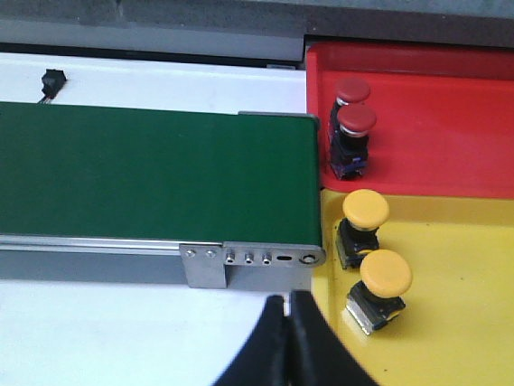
To move the yellow tray at (479, 356) away from the middle of the image, do I slide it left or right? -> right
To make the centring error on the red tray at (476, 124) worse, should the camera be rotated right or left? -> left
Suppose a sheet of paper hides the photo's right half. Would most of the red cap at (352, 89) be hidden? -> yes
